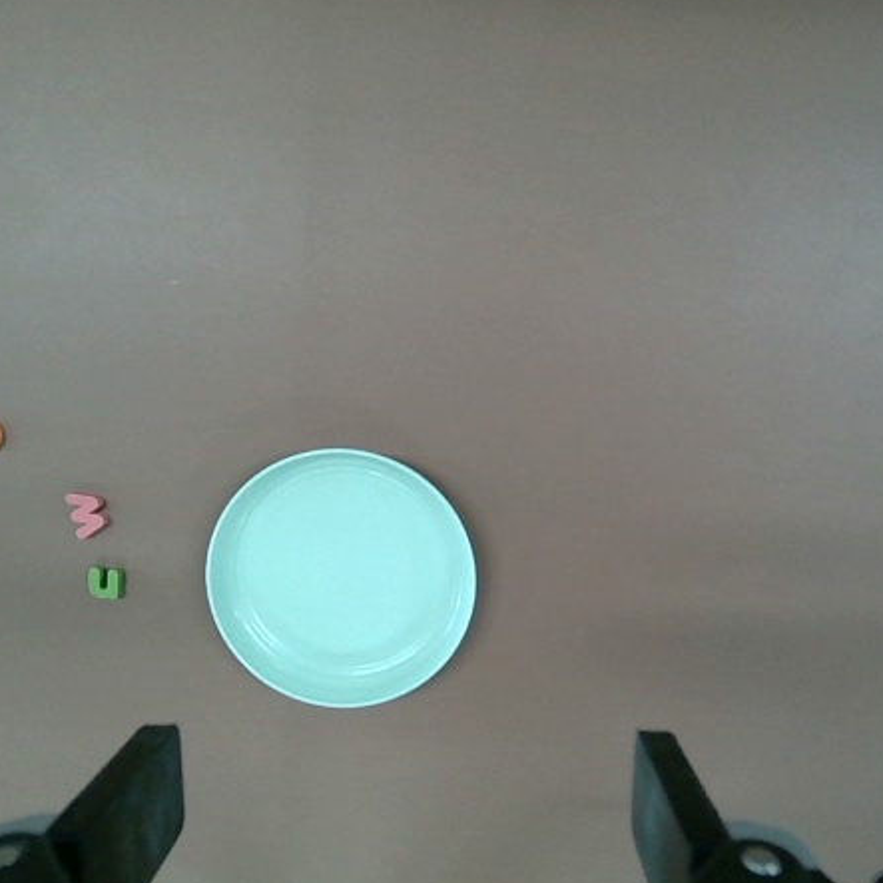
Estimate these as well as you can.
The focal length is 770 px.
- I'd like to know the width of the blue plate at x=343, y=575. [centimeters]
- 19.9 centimeters
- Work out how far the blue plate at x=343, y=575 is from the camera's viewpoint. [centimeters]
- 58.7 centimeters
